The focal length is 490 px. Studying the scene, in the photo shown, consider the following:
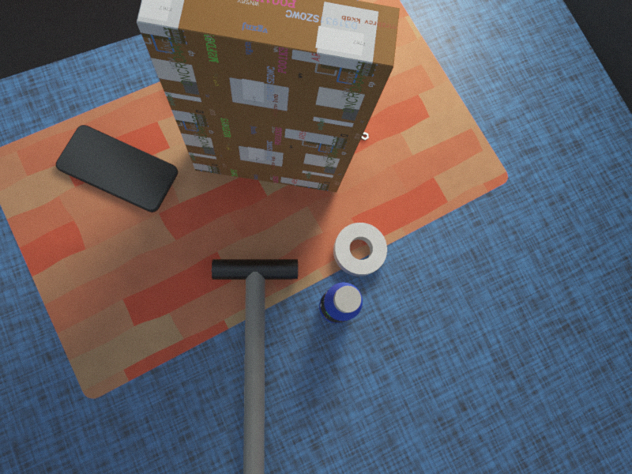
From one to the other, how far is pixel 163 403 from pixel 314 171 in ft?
1.127

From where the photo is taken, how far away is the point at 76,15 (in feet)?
5.539

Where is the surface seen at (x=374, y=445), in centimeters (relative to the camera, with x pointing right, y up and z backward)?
(7.4, -26.3, -62.3)

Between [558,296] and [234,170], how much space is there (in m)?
0.482

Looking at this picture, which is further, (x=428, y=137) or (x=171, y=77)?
(x=428, y=137)

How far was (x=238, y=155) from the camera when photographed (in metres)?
0.602

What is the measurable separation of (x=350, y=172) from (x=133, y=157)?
298 mm

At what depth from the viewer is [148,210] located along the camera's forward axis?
652 millimetres

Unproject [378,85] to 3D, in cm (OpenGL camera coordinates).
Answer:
(5.2, 12.6, -41.0)

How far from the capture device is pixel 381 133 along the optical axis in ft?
2.354

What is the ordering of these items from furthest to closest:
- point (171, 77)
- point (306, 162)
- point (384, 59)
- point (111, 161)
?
point (111, 161) → point (306, 162) → point (171, 77) → point (384, 59)

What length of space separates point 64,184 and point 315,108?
0.389 metres

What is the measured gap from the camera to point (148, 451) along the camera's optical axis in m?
0.596

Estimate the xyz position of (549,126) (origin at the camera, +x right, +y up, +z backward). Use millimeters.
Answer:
(355, 169, -749)

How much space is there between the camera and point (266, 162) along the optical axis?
0.613 m

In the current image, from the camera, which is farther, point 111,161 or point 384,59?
point 111,161

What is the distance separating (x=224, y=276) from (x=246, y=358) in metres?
0.105

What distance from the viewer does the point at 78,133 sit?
664 millimetres

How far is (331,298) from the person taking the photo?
57.7 cm

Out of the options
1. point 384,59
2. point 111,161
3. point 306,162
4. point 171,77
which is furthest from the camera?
point 111,161

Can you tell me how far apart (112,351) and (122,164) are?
24.5 centimetres

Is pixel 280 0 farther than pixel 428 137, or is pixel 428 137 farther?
pixel 428 137

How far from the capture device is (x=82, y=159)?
65.7 centimetres
